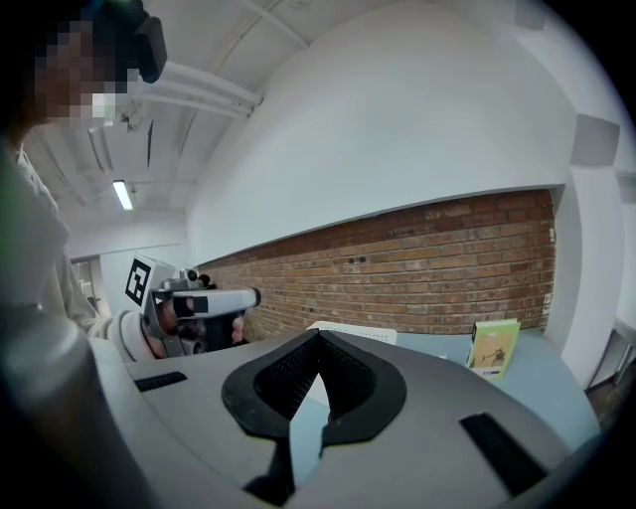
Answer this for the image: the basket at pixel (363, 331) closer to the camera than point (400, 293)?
yep
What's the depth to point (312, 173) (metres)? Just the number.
0.789
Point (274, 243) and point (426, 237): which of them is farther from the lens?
point (274, 243)
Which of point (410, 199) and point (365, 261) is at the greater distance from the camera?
point (365, 261)
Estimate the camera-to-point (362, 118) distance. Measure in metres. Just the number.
0.578
